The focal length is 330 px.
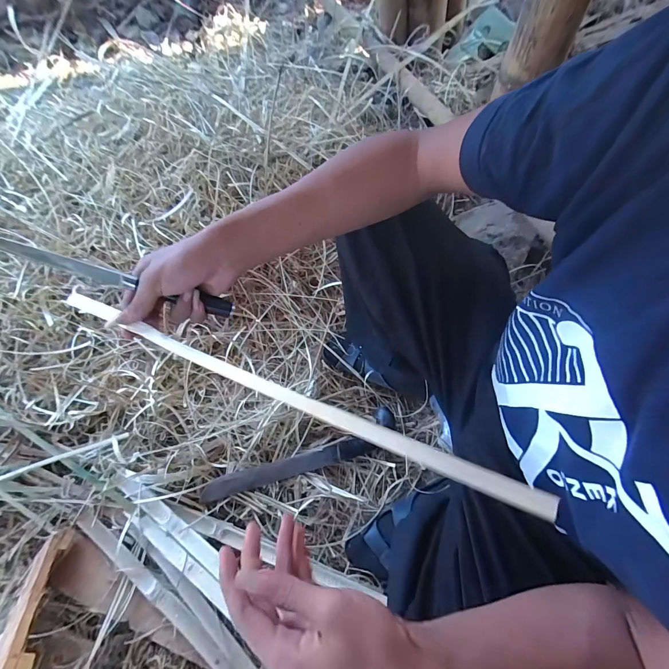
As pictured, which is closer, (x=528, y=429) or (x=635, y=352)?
(x=635, y=352)

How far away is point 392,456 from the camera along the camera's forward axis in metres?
0.65

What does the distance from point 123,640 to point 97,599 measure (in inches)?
2.99

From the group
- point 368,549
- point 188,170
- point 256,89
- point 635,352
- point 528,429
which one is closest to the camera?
point 635,352

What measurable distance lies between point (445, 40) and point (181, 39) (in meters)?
0.85

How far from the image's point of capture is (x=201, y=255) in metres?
0.31

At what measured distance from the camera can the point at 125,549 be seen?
564mm

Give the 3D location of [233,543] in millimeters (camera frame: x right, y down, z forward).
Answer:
(-180, 373, 581)

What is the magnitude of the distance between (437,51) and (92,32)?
1.12 m

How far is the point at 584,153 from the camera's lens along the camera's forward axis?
0.19 meters

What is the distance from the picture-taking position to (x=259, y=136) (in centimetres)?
69.3

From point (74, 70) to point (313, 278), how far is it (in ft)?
3.59

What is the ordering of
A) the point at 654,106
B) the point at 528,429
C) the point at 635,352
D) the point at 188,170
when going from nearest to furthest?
1. the point at 654,106
2. the point at 635,352
3. the point at 528,429
4. the point at 188,170

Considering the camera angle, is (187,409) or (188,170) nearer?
(187,409)

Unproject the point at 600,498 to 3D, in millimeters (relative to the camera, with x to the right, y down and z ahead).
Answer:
(197, 122, 242)

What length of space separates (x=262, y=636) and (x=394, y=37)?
48.68 inches

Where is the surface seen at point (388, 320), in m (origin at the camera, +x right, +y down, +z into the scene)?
(0.079, -0.021, 0.480)

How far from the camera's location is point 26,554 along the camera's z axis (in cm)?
57.1

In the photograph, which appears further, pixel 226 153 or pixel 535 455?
pixel 226 153

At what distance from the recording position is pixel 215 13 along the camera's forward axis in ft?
3.44

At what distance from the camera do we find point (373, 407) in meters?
0.67

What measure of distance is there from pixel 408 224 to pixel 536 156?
0.18 m

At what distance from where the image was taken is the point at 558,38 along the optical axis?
1.734 ft
